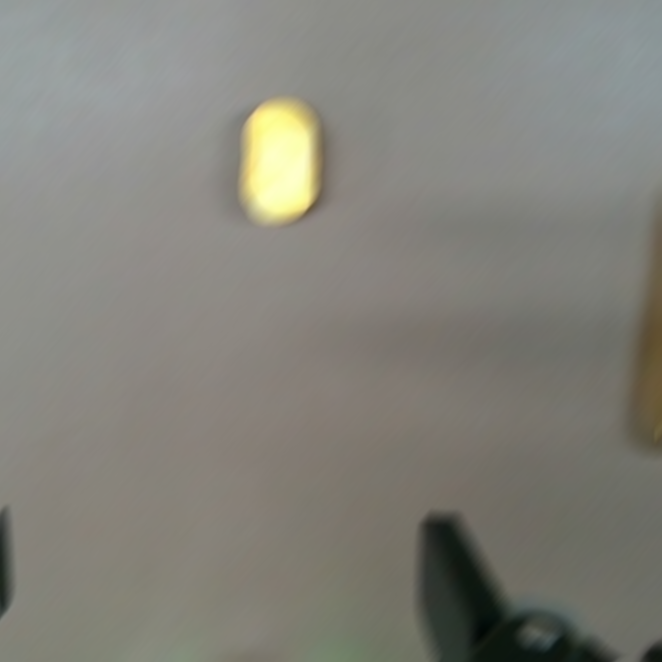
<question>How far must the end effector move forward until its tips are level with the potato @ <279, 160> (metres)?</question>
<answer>About 0.386 meters along the axis.</answer>
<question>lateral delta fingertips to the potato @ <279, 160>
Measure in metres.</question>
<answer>Around 0.025 meters to the right.</answer>
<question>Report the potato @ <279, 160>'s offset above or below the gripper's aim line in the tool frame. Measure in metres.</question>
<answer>0.134 meters up relative to the gripper axis.</answer>
